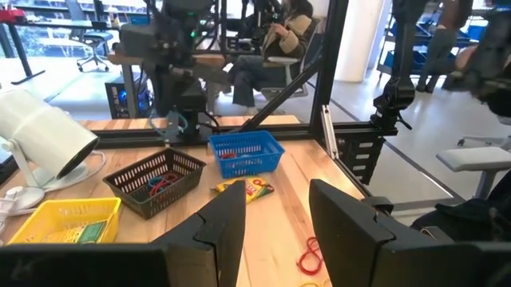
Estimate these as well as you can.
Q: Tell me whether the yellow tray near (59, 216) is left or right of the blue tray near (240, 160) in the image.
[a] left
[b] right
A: a
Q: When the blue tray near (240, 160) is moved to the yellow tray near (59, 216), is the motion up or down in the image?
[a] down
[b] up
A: a
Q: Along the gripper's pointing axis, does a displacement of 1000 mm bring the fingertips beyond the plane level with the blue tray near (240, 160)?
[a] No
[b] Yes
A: b
